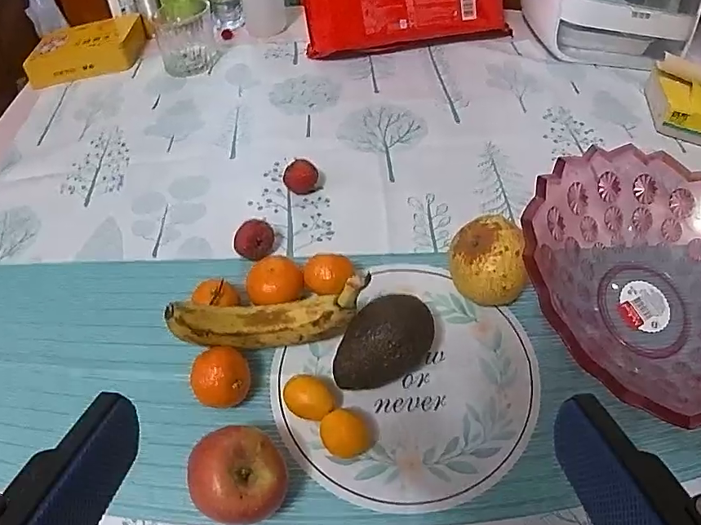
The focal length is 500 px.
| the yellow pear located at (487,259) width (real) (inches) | 2.3 |
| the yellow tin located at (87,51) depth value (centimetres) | 62.4 |
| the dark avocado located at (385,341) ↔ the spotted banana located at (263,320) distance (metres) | 0.091 |
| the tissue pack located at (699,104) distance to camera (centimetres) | 49.4 |
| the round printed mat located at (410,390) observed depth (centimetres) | 36.0 |
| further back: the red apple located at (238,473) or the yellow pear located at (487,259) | yellow pear |
